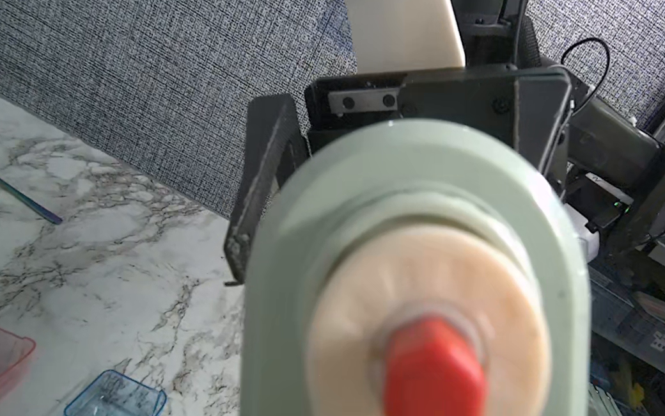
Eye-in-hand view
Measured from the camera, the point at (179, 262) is 569 mm away.
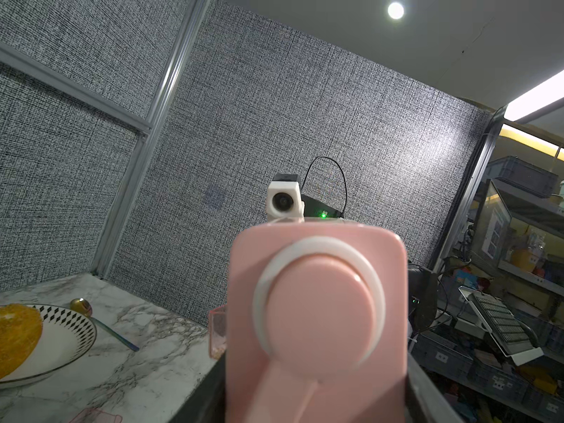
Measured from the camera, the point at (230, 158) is 790 mm away.
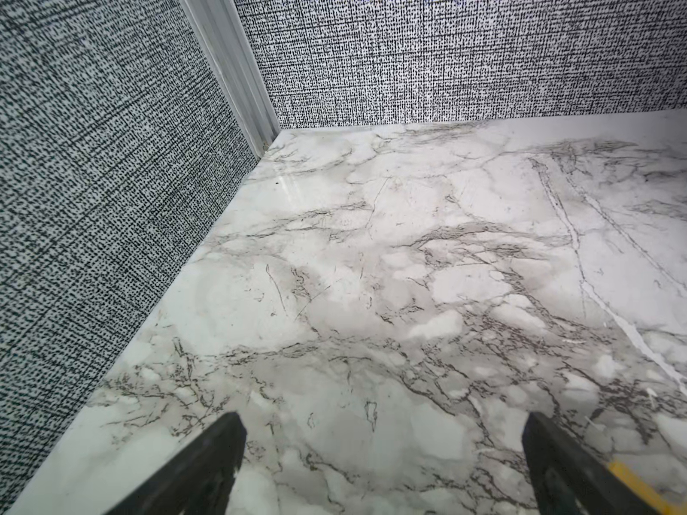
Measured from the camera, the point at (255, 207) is 316 mm away.
